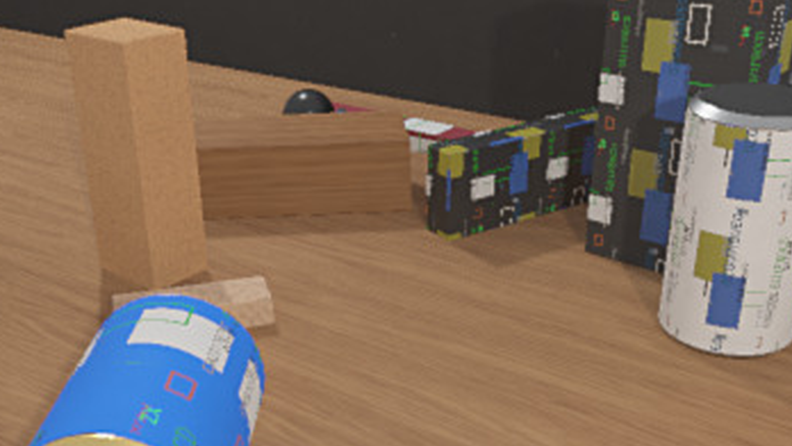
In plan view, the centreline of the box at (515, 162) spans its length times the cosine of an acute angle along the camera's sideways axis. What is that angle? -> 34°
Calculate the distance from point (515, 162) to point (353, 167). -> 10.6 centimeters
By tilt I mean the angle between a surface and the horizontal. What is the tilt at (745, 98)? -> 0°
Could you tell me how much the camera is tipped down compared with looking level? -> 22°
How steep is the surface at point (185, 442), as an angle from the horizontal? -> 43°
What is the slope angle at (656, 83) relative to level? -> 90°
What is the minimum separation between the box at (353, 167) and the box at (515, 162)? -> 3.3 centimeters
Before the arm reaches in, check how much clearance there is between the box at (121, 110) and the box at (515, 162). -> 14.5 centimeters
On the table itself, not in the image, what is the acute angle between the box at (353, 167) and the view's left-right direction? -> 5°
